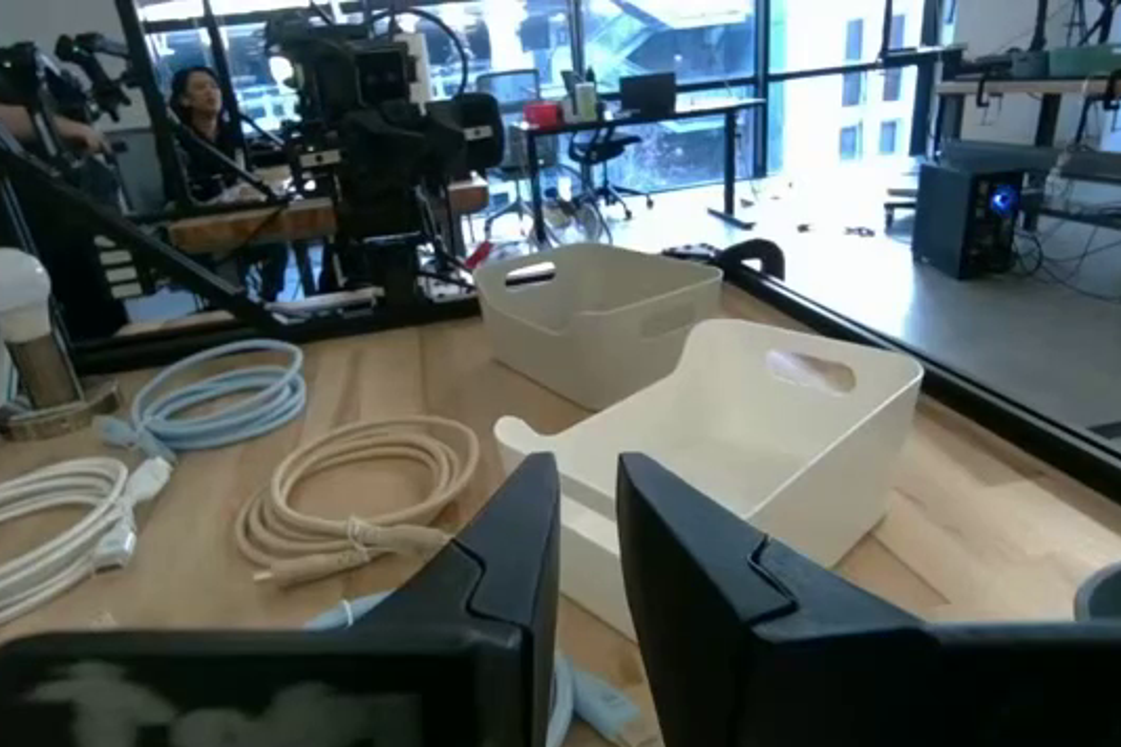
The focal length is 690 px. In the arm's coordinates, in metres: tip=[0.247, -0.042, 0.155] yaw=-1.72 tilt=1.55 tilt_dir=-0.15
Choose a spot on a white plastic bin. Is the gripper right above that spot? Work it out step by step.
White plastic bin: at (588, 328)
Going straight down, the gripper lands: below the image
Gap right in the image ≈ 0.015 m
Gap up in the image ≈ 0.375 m
Image right, in the arm's axes = (cos(yaw), sin(yaw)) = (cos(-1.72), sin(-1.72)) = (-0.149, -0.989)
Image up, in the arm's axes = (-sin(yaw), cos(yaw)) = (0.989, -0.149)
Move = gap right × image right + gap up × image up = 0.015 × (-0.149, -0.989) + 0.375 × (0.989, -0.149) = (0.369, -0.071) m
New position = tip + move = (0.247, -0.042) + (0.369, -0.071) = (0.616, -0.113) m
Distance to move = √(0.369² + (-0.071)²) = 0.376 m
Lined up (within 0.02 m)? 0.376 ≥ 0.02, so no
